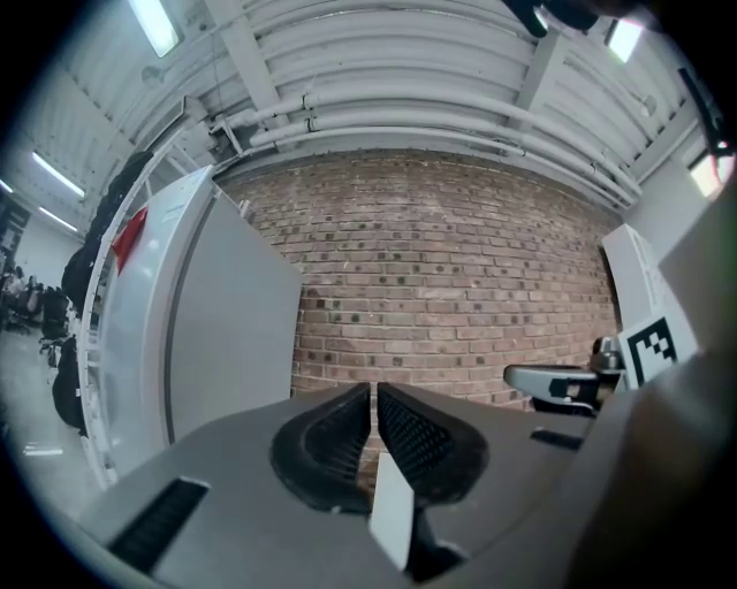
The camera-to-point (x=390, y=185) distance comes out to 95 cm.
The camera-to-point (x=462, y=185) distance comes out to 91 cm.
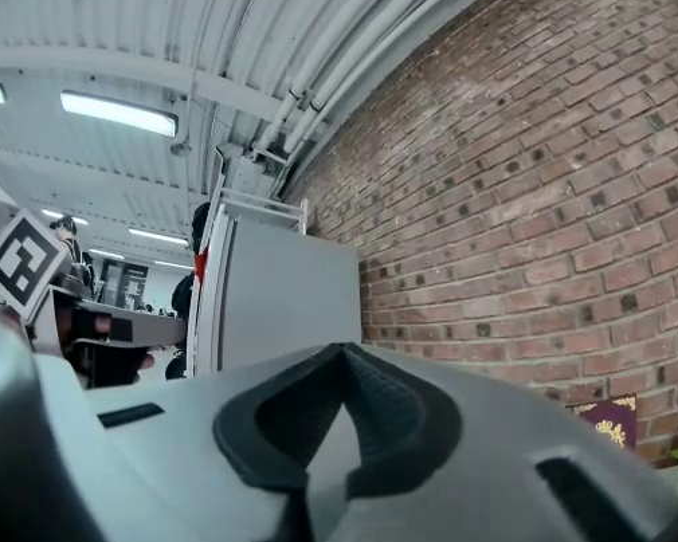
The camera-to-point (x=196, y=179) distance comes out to 231 cm.
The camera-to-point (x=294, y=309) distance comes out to 64 cm.
